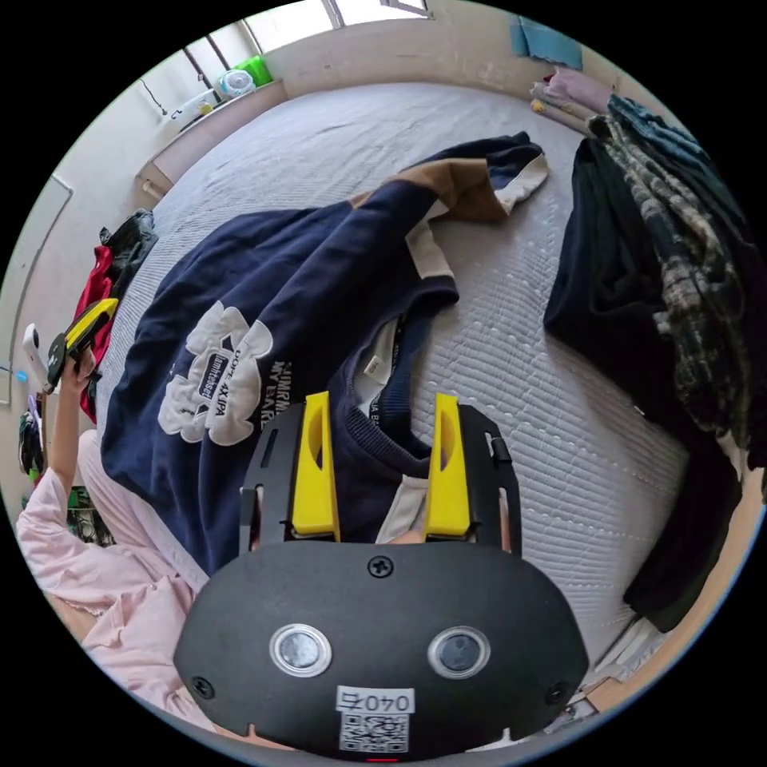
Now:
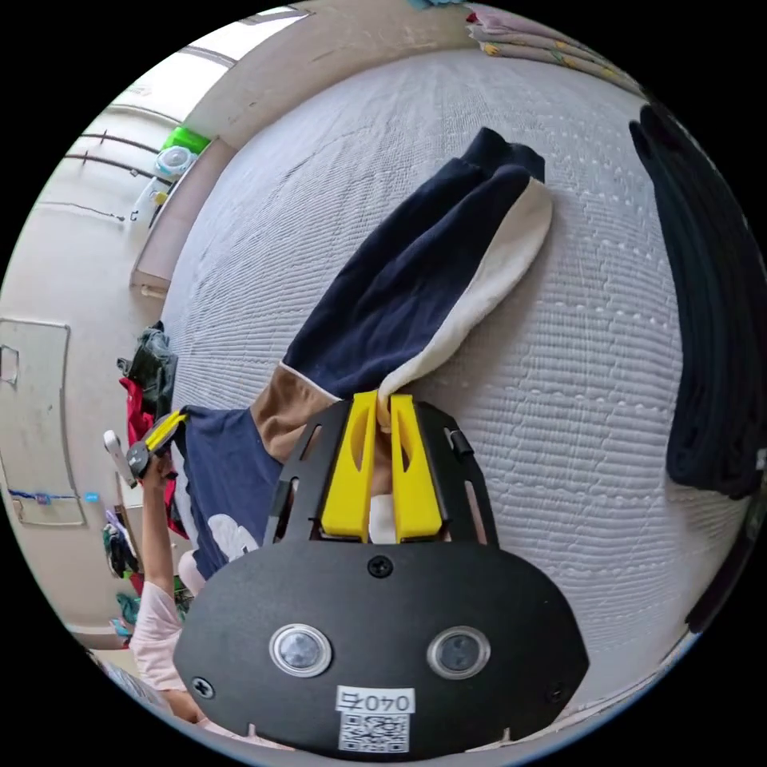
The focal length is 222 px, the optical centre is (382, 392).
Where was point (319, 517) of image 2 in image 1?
on the gripper
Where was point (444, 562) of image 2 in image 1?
on the gripper
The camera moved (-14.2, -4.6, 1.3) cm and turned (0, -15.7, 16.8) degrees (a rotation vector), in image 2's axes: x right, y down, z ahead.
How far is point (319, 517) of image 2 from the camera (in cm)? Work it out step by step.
Same point in image 1: it moves with the camera, so can't triangulate
Estimated depth ≈ 6.1 cm
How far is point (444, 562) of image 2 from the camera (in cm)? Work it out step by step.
Same point in image 1: it moves with the camera, so can't triangulate
Estimated depth ≈ 4.4 cm
